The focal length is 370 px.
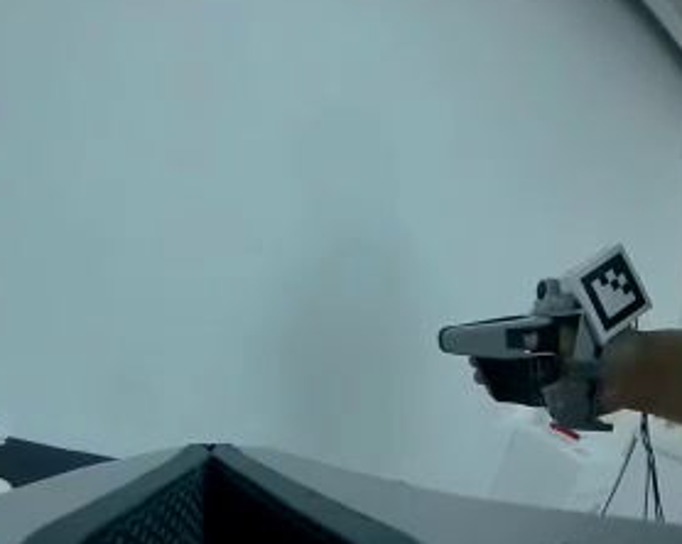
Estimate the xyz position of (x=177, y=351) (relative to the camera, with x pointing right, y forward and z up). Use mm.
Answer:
(-359, 773, -187)

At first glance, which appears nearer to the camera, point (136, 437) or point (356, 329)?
point (136, 437)

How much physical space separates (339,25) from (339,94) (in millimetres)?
199

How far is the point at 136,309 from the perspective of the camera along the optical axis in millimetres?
720

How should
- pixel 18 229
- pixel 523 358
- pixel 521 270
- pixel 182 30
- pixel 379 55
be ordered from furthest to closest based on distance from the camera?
pixel 521 270 > pixel 379 55 > pixel 182 30 > pixel 18 229 > pixel 523 358

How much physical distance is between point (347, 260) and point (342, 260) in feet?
0.046

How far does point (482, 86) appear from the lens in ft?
3.741

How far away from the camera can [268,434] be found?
0.901m

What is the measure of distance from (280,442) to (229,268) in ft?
1.568

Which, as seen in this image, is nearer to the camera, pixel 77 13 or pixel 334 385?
pixel 77 13

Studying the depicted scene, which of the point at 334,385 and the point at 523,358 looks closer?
the point at 523,358

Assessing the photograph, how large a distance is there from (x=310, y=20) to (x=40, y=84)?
2.247 ft

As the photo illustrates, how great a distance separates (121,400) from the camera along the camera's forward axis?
71.9cm

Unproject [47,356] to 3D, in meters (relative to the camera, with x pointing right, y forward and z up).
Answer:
(-0.625, 0.631, -0.201)

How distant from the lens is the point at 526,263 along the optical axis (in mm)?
1272

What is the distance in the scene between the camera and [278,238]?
0.862 meters

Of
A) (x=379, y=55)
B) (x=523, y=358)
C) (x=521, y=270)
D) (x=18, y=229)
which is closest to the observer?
(x=523, y=358)

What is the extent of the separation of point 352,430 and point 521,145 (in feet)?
3.387

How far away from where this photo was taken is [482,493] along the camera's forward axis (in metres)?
1.208

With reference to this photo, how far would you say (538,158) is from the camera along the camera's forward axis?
1280mm

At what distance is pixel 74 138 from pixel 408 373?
1052 mm

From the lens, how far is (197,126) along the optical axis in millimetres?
749

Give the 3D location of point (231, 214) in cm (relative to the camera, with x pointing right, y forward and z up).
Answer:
(-23.9, 80.4, 13.1)
